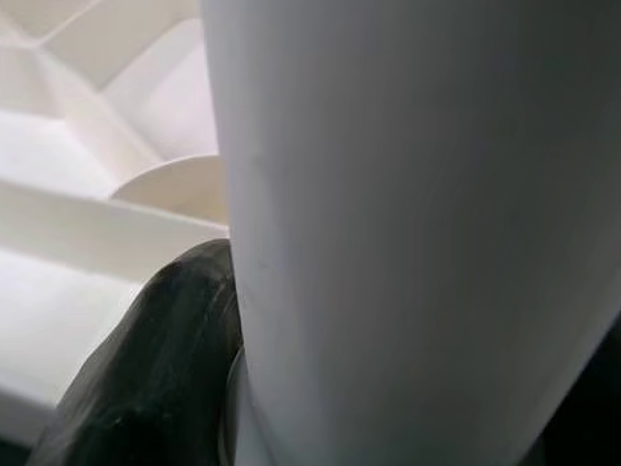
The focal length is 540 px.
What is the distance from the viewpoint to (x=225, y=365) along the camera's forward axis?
6.8cm

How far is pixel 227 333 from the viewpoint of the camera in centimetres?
6.8

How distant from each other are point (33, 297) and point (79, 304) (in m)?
0.01

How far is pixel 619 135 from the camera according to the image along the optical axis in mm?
46

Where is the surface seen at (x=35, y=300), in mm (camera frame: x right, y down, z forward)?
(-81, 20, 161)

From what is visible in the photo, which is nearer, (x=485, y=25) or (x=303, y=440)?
(x=485, y=25)

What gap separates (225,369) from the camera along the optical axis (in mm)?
68

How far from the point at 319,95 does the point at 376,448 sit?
3.6cm

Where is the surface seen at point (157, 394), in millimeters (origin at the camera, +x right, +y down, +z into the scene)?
(-16, 17, 58)

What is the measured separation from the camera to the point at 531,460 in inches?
2.51

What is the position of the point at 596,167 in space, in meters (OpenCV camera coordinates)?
(0.026, -0.006, 0.048)

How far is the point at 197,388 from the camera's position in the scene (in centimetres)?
6.2

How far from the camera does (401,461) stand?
5.7 cm

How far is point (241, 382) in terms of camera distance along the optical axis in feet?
0.22

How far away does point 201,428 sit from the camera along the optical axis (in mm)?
63

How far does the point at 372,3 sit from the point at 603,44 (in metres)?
0.02

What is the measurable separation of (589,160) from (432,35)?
0.02 meters

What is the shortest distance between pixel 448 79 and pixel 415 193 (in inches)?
0.43
